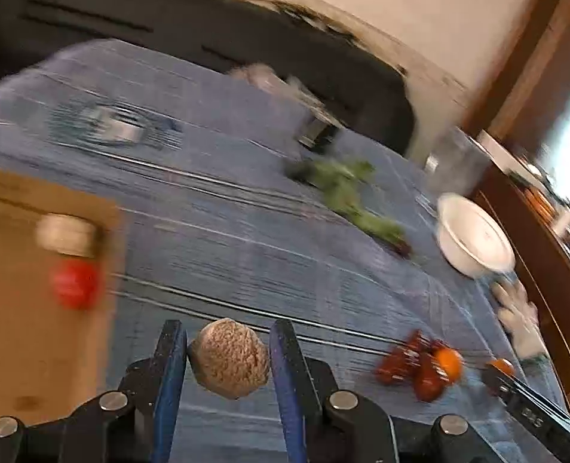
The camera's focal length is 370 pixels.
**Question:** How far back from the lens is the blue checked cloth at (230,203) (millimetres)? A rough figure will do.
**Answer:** 362 mm

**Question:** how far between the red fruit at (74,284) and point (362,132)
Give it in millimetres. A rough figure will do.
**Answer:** 1337 mm

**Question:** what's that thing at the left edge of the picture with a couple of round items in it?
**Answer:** a wooden box or tray

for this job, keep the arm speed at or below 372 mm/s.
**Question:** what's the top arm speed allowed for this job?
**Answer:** 372 mm/s

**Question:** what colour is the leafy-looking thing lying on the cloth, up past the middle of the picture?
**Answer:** the leafy-looking thing is green.

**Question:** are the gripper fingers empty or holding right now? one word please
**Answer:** holding

